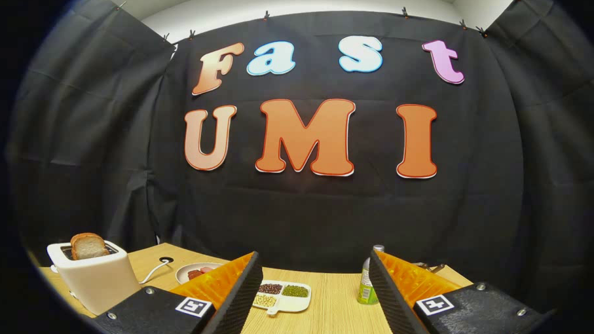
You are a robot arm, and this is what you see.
The point at (213, 51) has a depth from the camera of 42.8 in.
The point at (200, 133) has a depth from the camera of 38.9 in.
The point at (242, 232) has a depth from the camera of 34.3 in.
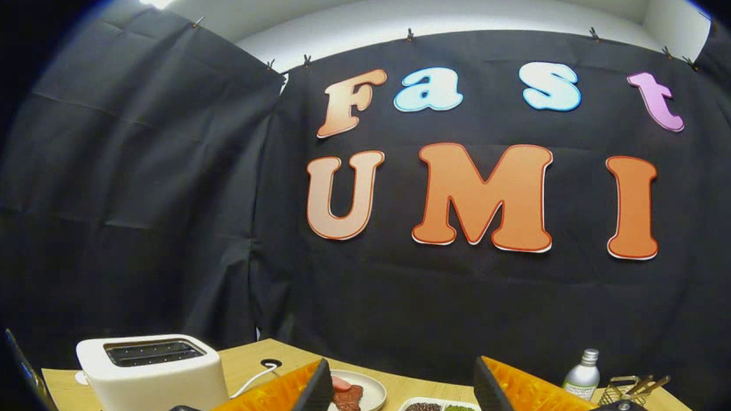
The point at (588, 337) has a depth from the camera of 19.2 in.
The point at (216, 385) has a depth from the camera of 10.5 in.
The point at (193, 239) has a depth from the camera of 38.7 in.
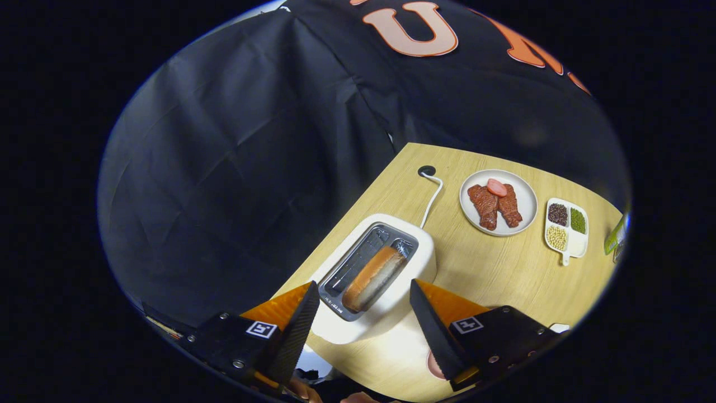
The point at (443, 239) has a depth from the camera of 15.1 in.
The point at (392, 113) has a depth from the camera of 31.9 in.
The white toaster at (386, 280) has a depth from the camera of 7.5 in.
